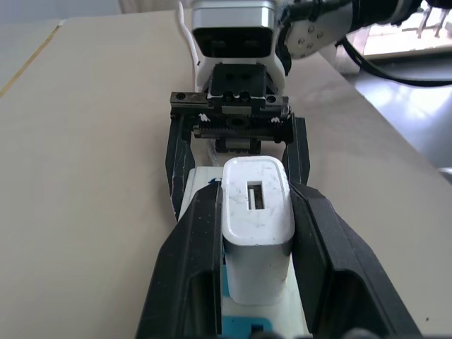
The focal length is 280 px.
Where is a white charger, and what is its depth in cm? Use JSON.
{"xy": [256, 226], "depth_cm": 8.4}
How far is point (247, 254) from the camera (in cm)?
8.3
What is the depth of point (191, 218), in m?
0.08
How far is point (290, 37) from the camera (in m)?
0.23
